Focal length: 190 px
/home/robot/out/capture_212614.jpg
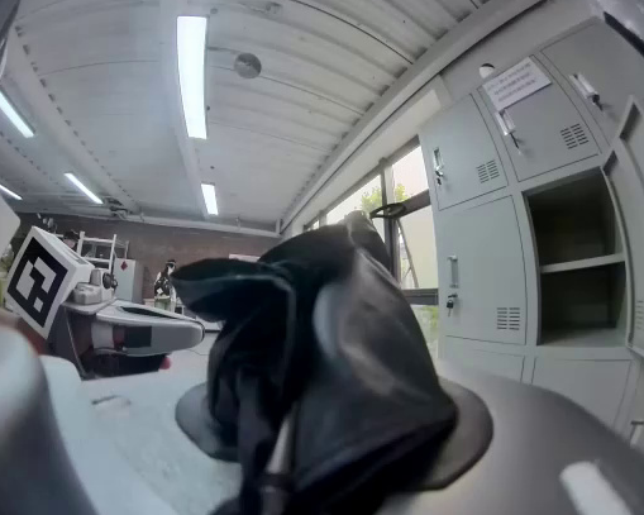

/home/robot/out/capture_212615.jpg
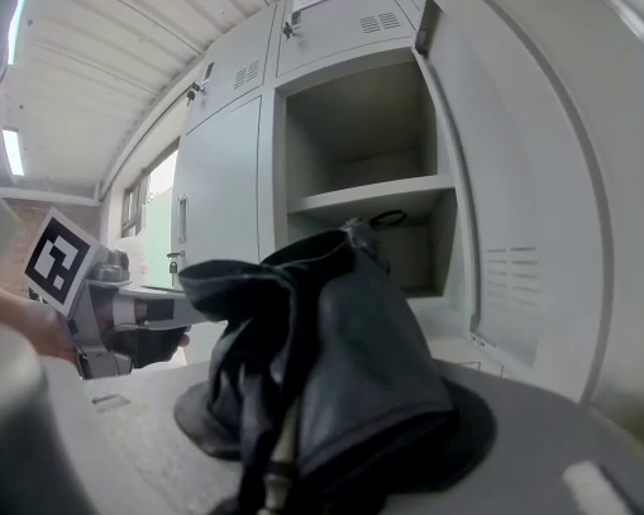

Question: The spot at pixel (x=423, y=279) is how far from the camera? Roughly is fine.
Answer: 0.6 metres

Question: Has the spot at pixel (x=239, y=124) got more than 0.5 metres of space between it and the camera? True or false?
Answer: false

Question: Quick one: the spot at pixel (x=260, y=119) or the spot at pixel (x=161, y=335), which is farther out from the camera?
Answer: the spot at pixel (x=260, y=119)

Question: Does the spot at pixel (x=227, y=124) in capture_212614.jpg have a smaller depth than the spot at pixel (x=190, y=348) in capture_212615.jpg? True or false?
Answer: false

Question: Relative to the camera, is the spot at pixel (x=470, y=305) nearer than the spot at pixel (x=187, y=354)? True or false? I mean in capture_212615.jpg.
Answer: true

